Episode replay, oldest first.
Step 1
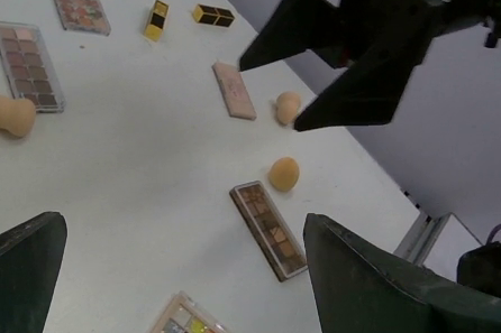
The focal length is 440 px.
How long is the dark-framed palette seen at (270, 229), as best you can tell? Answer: 0.131 m
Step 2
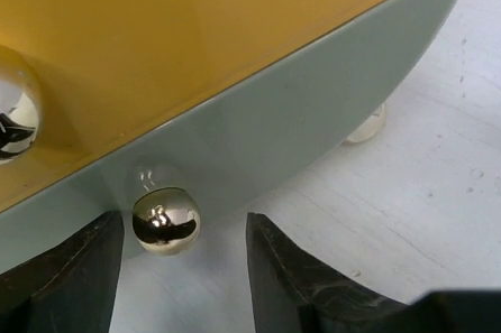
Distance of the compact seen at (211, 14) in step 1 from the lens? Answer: 0.755 m
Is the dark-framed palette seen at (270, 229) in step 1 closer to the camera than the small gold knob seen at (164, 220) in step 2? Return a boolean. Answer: false
